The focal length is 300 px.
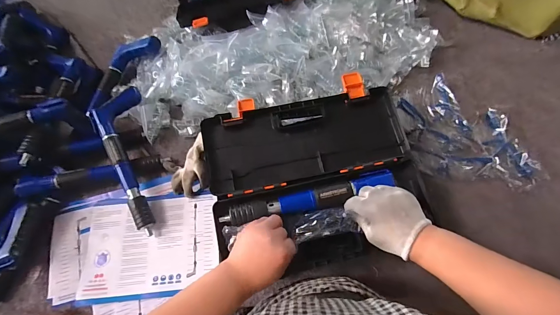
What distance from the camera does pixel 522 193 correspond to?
22.91 inches

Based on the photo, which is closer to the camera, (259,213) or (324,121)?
(259,213)

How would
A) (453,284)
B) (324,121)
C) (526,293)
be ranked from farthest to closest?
(324,121) > (453,284) > (526,293)

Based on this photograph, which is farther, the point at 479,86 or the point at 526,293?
the point at 479,86

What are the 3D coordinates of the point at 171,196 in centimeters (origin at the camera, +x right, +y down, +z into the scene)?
(-23.9, 8.6, 65.4)

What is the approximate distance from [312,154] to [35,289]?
0.597 m

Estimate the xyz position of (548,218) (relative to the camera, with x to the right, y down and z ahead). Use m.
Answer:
(0.518, 0.117, 0.572)

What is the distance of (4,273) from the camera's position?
22.09 inches

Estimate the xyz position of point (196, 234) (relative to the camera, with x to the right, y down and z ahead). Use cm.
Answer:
(-16.6, 15.4, 59.3)

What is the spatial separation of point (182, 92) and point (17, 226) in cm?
40.7

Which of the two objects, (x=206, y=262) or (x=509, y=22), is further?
(x=509, y=22)

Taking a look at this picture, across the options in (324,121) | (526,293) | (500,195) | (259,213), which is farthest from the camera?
(500,195)

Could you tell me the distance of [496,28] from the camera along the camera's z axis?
2.578 feet

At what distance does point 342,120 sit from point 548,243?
1.518 ft

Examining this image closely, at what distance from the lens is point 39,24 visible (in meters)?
0.787

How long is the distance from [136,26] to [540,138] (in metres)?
1.048

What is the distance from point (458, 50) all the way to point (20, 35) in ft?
3.651

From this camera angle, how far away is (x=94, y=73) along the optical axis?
75.2 cm

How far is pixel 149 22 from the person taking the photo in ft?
2.774

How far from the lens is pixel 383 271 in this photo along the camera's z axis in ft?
1.791

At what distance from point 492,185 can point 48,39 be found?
113.8 cm

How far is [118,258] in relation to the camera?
0.575 metres

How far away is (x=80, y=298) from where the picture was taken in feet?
1.784
